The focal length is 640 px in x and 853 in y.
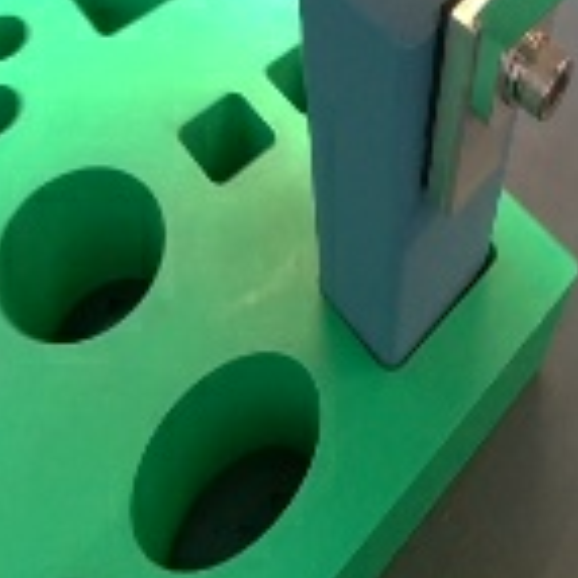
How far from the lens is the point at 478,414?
190 mm

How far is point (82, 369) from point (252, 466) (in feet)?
0.213

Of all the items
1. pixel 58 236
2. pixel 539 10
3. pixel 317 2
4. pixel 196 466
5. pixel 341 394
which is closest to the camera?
pixel 539 10

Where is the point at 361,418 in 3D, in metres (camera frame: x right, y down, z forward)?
(0.021, 0.027, 0.177)

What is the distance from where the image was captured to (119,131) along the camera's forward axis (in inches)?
8.95

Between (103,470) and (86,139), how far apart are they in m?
0.094

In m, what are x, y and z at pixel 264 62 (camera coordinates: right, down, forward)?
(-0.009, -0.065, 0.241)

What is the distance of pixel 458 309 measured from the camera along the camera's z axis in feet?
0.626

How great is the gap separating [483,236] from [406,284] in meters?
0.034

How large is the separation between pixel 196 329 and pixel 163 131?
6.4cm

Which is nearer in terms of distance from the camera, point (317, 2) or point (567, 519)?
point (317, 2)

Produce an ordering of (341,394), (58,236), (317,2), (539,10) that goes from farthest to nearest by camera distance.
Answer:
(58,236) > (341,394) > (317,2) > (539,10)

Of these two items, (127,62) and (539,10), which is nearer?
(539,10)

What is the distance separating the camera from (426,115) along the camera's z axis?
0.408 ft

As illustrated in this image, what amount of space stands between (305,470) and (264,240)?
6.2 centimetres

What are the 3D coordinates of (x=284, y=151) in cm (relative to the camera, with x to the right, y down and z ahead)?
(-0.1, -3.6, 22.1)

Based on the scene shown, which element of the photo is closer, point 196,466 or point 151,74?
point 196,466

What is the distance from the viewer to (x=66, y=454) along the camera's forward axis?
176 mm

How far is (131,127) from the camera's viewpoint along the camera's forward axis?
22.8cm

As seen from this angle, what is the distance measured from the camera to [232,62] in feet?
0.793

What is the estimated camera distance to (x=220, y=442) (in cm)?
21.0

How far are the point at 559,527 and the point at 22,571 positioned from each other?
163mm

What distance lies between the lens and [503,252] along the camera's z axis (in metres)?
0.200
